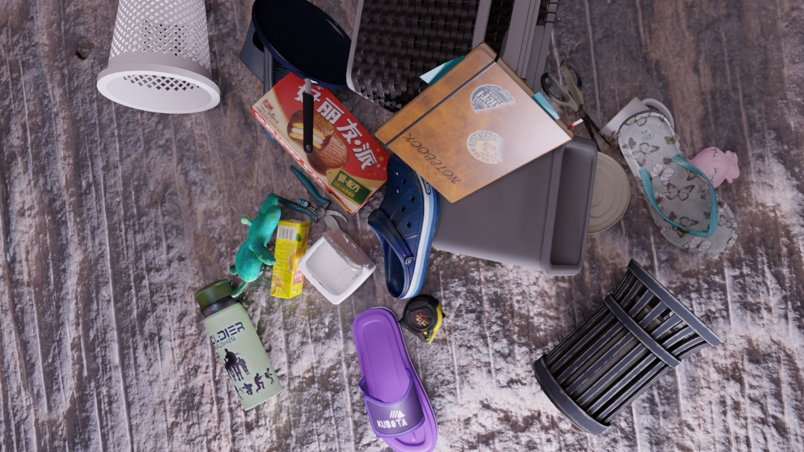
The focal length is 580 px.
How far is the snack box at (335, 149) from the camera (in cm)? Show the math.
Edges: (274, 85), (375, 192)
True size ≈ 24.3 cm
Size in the image = √((375 − 274)² + (192 − 85)²) = 147 px
Distance = focal length × true size / size in the image = 580 × 24.3 / 147 = 95.9 cm
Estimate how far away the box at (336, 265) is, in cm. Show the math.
Edges: (314, 243), (358, 288)
True size ≈ 10.4 cm
Size in the image = √((358 − 314)² + (288 − 243)²) = 63 px
Distance = focal length × true size / size in the image = 580 × 10.4 / 63 = 95.7 cm
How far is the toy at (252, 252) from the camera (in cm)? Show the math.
Edges: (273, 194), (233, 297)
True size ≈ 19.4 cm
Size in the image = √((273 − 233)² + (297 − 194)²) = 110 px
Distance = focal length × true size / size in the image = 580 × 19.4 / 110 = 102.3 cm
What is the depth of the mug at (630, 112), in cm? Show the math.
Edges: (599, 133), (669, 110)
True size ≈ 11.4 cm
Size in the image = √((669 − 599)² + (133 − 110)²) = 74 px
Distance = focal length × true size / size in the image = 580 × 11.4 / 74 = 89.4 cm
